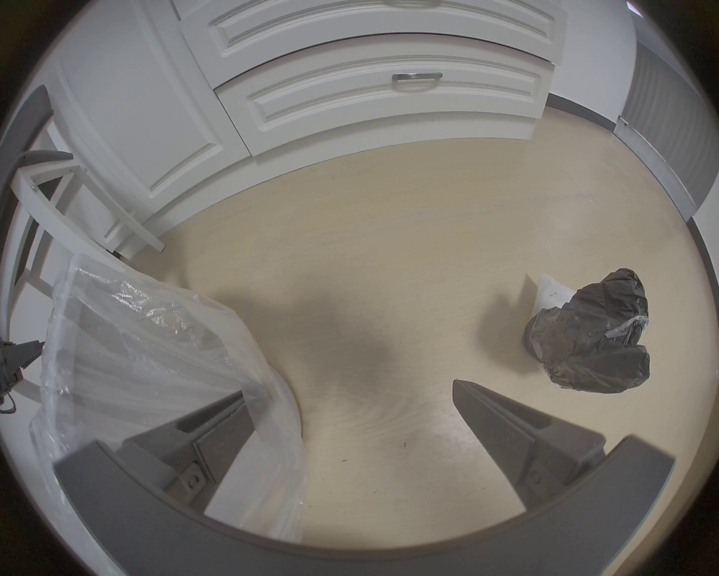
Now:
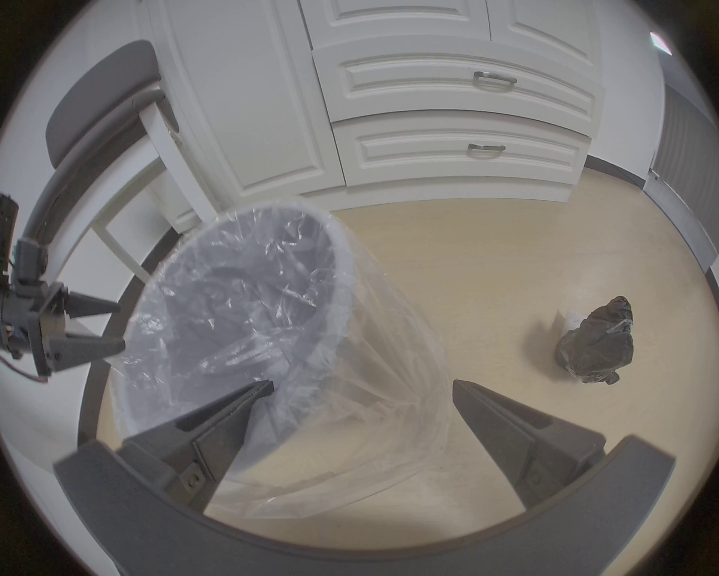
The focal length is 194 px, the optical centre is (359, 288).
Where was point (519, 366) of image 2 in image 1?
[472, 363]
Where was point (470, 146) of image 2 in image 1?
[394, 78]
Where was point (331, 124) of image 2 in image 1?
[215, 90]
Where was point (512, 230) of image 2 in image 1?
[461, 174]
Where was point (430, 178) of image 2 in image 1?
[352, 125]
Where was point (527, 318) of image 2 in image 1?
[484, 291]
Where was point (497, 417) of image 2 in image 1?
on the gripper
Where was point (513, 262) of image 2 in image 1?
[463, 215]
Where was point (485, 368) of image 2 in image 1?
[424, 370]
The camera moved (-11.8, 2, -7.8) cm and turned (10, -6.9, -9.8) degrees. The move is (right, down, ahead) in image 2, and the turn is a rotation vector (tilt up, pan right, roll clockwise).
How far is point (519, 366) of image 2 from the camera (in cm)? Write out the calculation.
Same point in image 1: (472, 363)
Lens distortion: too large to triangulate
Estimated depth ~ 24.5 cm
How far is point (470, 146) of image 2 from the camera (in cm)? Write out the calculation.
Same point in image 1: (394, 78)
Lens distortion: too large to triangulate
Estimated depth ~ 39.9 cm
